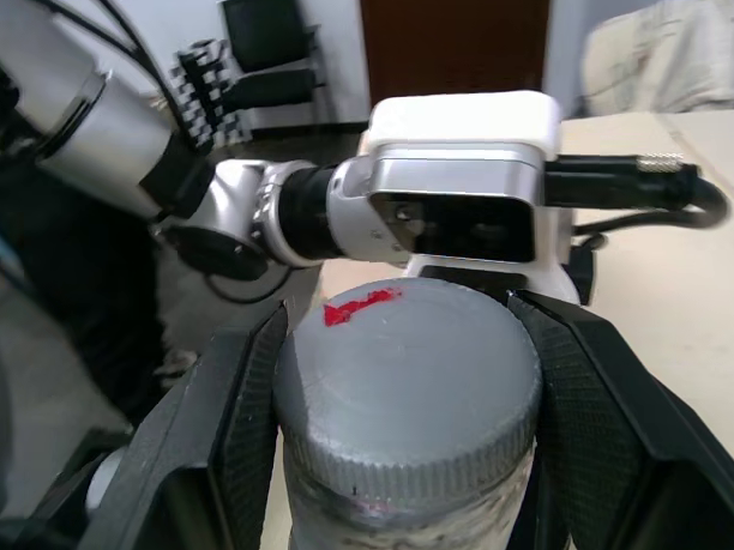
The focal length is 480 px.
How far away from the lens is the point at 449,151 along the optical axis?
0.390 feet

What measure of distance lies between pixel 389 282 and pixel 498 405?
0.120ft

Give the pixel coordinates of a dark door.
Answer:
[455,36]

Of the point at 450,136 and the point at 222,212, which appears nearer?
the point at 450,136

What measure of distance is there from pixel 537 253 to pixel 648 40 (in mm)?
1412

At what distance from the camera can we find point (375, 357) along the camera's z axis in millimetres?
82

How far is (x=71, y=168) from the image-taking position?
0.254m

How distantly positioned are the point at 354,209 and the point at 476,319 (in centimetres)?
18.0

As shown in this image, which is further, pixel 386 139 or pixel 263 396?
pixel 386 139

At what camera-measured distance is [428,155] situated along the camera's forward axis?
12.1cm

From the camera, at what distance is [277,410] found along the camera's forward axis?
3.13 inches

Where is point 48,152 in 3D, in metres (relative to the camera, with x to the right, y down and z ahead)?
(-0.167, -0.064, 0.243)

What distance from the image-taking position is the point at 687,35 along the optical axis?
3.595 ft

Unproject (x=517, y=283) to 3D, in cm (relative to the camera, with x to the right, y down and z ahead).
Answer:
(4.6, 0.2, 14.5)

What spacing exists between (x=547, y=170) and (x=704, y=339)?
324 mm

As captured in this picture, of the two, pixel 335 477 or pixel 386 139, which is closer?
pixel 335 477

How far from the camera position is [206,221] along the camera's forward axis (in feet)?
0.964

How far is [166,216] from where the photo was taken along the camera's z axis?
0.295 meters
